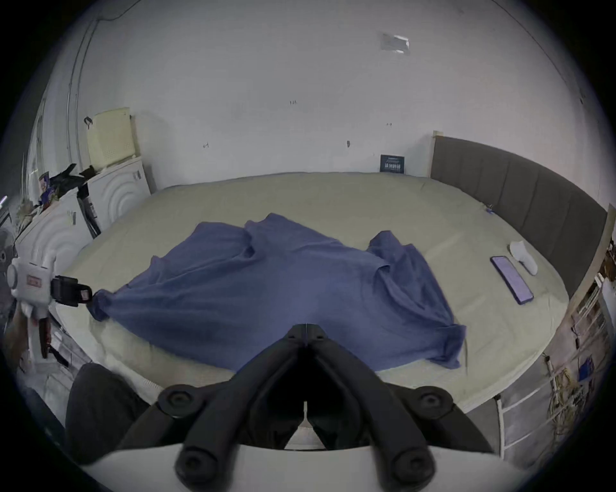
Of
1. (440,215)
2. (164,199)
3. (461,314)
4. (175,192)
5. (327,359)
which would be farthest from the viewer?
(175,192)

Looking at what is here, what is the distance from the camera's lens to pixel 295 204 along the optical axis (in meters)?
0.605

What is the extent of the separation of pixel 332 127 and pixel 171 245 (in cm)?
105.7

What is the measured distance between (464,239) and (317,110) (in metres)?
1.030

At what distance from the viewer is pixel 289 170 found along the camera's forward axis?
3.694 ft

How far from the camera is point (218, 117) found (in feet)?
3.010

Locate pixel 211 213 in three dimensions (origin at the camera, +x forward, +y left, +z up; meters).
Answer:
(0.583, 0.341, 0.117)

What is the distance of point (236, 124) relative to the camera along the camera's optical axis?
3.132 ft

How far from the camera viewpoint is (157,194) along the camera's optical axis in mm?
984

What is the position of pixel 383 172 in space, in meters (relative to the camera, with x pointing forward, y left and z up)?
(1.062, -0.494, 0.486)

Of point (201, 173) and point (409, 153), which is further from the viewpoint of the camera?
point (201, 173)

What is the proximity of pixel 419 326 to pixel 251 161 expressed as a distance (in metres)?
1.237

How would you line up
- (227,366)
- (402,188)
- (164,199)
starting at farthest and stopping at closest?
(164,199) → (402,188) → (227,366)

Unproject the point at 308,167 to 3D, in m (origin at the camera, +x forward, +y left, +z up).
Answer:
(1.110, -0.005, 0.516)

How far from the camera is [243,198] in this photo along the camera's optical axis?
0.691 m

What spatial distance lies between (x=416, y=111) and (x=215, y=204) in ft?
4.289

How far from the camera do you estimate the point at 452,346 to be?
0.175 metres

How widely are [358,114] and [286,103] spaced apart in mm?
442

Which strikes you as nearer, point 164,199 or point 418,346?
point 418,346

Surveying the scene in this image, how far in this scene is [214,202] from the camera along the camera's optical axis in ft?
2.252

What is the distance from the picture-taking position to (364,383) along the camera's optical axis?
0.173ft

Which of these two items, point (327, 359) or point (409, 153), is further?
point (409, 153)

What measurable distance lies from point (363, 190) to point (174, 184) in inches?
56.09
